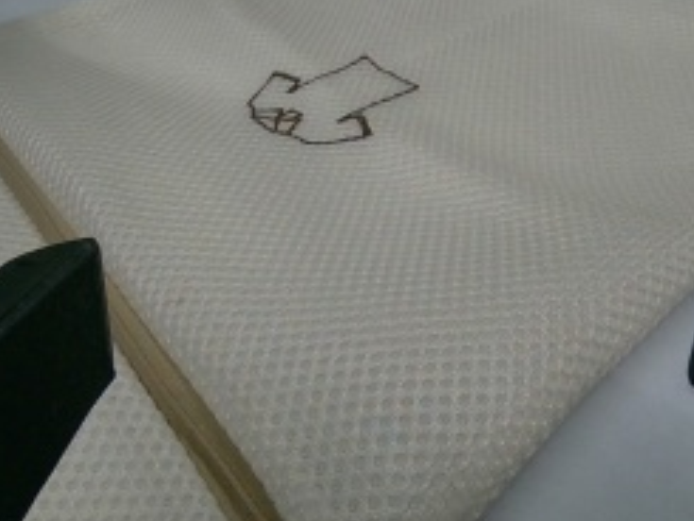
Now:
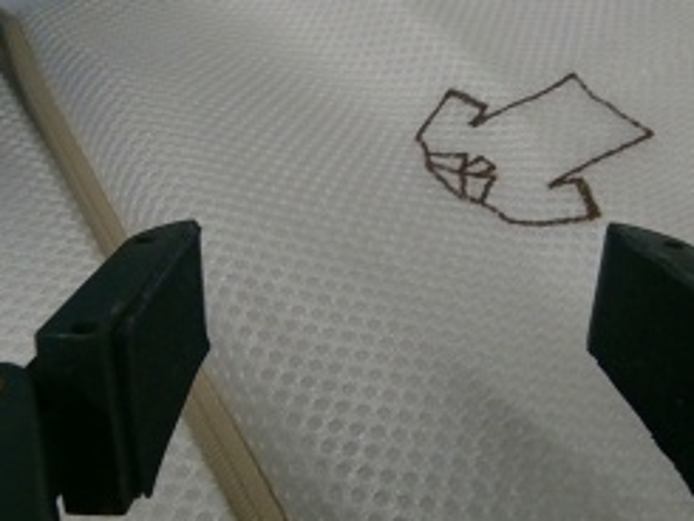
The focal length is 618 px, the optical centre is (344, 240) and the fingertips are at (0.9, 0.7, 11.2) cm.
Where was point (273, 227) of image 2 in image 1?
[142, 165]
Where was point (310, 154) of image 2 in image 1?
[169, 120]
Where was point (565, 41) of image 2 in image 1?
[362, 36]
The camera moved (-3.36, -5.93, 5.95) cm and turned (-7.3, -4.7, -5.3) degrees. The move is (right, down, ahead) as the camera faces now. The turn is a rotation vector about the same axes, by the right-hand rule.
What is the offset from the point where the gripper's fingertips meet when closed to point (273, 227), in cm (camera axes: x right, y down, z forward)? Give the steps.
Same point in image 1: (142, 165)
Lens distortion: small
Corrected for the turn = (142, 165) rotated by (7.3, 4.7, 5.3) degrees = (204, 70)
Disparity in y = 70 - 227 = -157 px
Pixels from centre = 70 - 240 = -170 px
Depth = (focal length * move down - pixels from centre * move ahead) / disparity = (618 * (-5.93) - (-170) * 5.95) / (-157) = (-3664.74 - (-1011.5)) / (-157) = -2653.24 / (-157) = 16.9 cm
Right of the camera = (x - centre x) * depth / focal length = (273 - 344) * 16.9 / 618 = -1.9 cm
Down from the camera = (y - centre y) * depth / focal length = (227 - 240) * 16.9 / 618 = -0.4 cm
Offset = (right, down, depth) - fingertips = (-1.9, -0.4, 16.9) - (0.9, 0.7, 11.2) = (-2.8, -1.1, 5.7) cm
Would closing now pinch that exact spot? no
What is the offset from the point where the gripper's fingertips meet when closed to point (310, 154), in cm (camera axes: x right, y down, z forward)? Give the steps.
Same point in image 1: (169, 120)
Lens distortion: small
Corrected for the turn = (169, 120) rotated by (7.3, 4.7, 5.3) degrees = (233, 25)
Disparity in y = 25 - 154 = -129 px
Pixels from centre = 25 - 240 = -215 px
Depth = (focal length * move down - pixels from centre * move ahead) / disparity = (618 * (-5.93) - (-215) * 5.95) / (-129) = (-3664.74 - (-1279.25)) / (-129) = -2385.49 / (-129) = 18.5 cm
Right of the camera = (x - centre x) * depth / focal length = (310 - 344) * 18.5 / 618 = -1.0 cm
Down from the camera = (y - centre y) * depth / focal length = (154 - 240) * 18.5 / 618 = -2.6 cm
Offset = (right, down, depth) - fingertips = (-1.0, -2.6, 18.5) - (0.9, 0.7, 11.2) = (-1.9, -3.3, 7.3) cm
Would closing now pinch that exact spot? no
